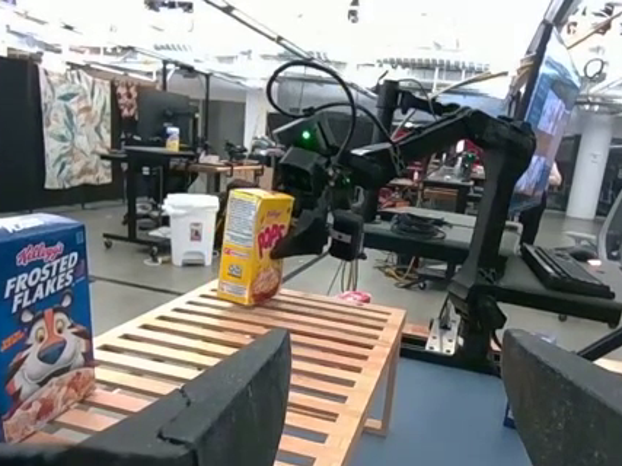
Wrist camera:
jaw tip to the yellow box at column 258, row 213 distance	42 centimeters.
the small blue cardboard cereal box at column 6, row 274 L/R of the fingertips	Left.
gripper approach distance the small blue cardboard cereal box at column 6, row 274	14 centimeters.
